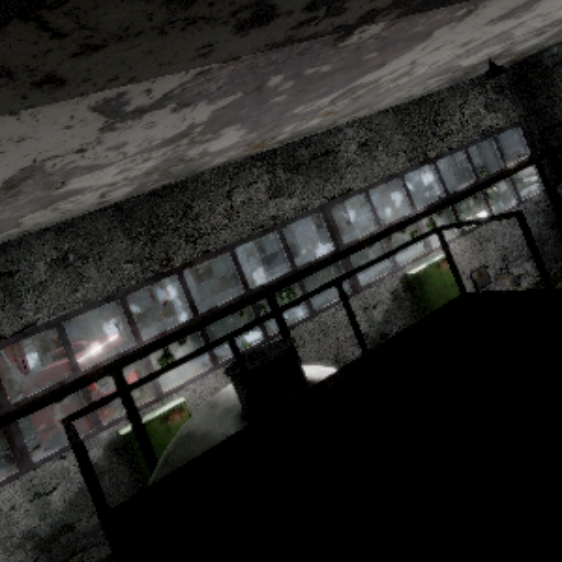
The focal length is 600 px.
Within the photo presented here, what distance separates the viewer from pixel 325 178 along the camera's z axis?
51.0ft

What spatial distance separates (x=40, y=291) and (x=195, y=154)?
4.72 meters

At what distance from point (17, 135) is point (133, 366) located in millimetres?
15934

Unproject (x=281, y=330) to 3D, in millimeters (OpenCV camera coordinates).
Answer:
(51, 612, 8557)

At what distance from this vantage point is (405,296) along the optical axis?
16336 mm

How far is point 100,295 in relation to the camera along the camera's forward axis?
13466mm

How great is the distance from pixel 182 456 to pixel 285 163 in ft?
31.4

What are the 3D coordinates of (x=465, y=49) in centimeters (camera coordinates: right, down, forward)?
(341, -426, 1021)

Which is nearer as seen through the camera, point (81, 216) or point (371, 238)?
point (371, 238)

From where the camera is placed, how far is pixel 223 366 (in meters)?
14.5

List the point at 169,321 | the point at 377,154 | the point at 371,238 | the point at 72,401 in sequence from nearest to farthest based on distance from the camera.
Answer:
the point at 371,238 < the point at 377,154 < the point at 72,401 < the point at 169,321

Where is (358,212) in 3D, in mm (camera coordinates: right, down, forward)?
(5686, -5067, 42898)

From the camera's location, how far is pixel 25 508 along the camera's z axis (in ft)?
42.5

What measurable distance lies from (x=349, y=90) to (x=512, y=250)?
10227 mm

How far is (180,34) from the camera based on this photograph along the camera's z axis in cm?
403

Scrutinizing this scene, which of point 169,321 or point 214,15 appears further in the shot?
point 169,321

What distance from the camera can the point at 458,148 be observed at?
17331mm

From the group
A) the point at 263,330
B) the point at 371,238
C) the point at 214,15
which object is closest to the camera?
the point at 214,15

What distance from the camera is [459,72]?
13931 mm

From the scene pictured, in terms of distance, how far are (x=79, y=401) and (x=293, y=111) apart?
11976mm

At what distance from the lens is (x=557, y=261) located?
18.6m

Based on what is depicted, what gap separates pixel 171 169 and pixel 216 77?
236 inches
